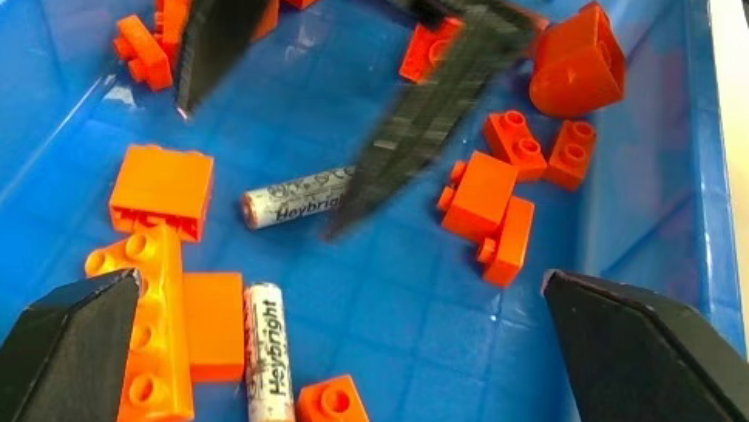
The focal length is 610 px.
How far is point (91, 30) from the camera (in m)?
0.224
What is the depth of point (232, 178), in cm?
21.9
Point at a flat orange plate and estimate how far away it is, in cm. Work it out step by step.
Pixel: (213, 325)
Edges: (213, 272), (213, 382)
Size in the image = 382 - 272 = 110 px
Physical size ≈ 3.2 cm
Depth = focal length * physical size / size in the image = 610 * 3.2 / 110 = 17.7 cm
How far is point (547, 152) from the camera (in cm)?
24.5
